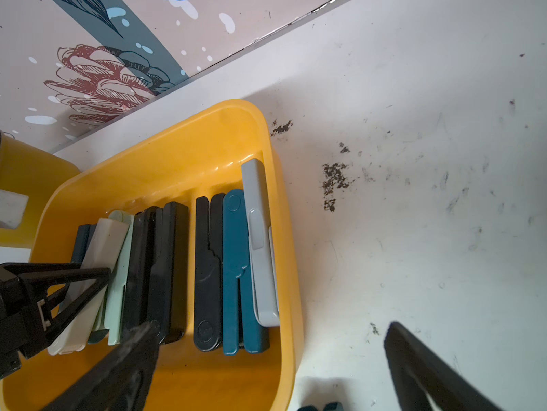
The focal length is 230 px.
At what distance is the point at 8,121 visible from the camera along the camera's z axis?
49.7 cm

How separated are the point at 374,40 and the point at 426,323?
0.26 metres

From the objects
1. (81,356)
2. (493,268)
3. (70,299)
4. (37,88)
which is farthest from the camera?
(37,88)

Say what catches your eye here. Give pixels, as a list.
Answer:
- yellow storage box (286, 249)

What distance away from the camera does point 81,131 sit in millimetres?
531

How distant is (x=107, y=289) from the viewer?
0.929 feet

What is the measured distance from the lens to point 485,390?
0.491 feet

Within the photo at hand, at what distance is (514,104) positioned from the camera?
0.18 meters

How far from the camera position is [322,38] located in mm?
283

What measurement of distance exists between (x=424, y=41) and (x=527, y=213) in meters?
0.17

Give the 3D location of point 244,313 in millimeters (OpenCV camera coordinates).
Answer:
(-25, 88, 202)

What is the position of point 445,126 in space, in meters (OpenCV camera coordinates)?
(0.149, -0.064, 0.199)

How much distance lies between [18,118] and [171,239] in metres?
0.54

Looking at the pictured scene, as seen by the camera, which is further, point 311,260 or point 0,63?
point 0,63

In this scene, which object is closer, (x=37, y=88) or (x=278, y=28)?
(x=278, y=28)

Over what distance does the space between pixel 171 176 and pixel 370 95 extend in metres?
0.25

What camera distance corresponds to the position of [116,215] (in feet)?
1.03

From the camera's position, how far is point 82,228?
1.065ft
